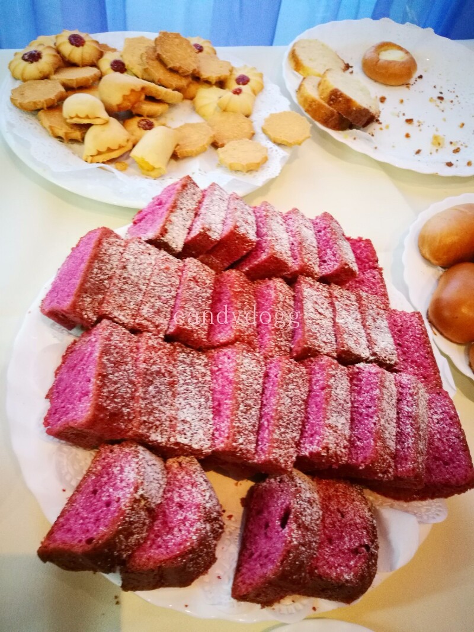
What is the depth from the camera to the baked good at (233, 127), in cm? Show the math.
Edges: (213, 132), (252, 122)
Actual span across the view ≈ 4.7 cm
Apparent span = √((252 - 213)² + (132 - 122)²) = 40 px
Focal length ≈ 490 px
Depth = focal length × actual span / apparent span = 490 × 4.7 / 40 = 57.6 cm
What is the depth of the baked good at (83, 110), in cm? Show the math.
Edges: (62, 115), (110, 117)
Actual span across the view ≈ 5.2 cm
Apparent span = √((110 - 62)² + (117 - 115)²) = 48 px
Depth = focal length × actual span / apparent span = 490 × 5.2 / 48 = 53.1 cm
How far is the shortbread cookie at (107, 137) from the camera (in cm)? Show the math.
Edges: (83, 141), (132, 141)
Actual span across the view ≈ 5.1 cm
Apparent span = 132 - 83 = 49 px
Depth = focal length × actual span / apparent span = 490 × 5.1 / 49 = 51.0 cm
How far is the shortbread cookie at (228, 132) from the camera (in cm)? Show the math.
Edges: (213, 132), (252, 123)
Actual span across the view ≈ 4.7 cm
Apparent span = √((252 - 213)² + (132 - 123)²) = 40 px
Depth = focal length × actual span / apparent span = 490 × 4.7 / 40 = 57.6 cm
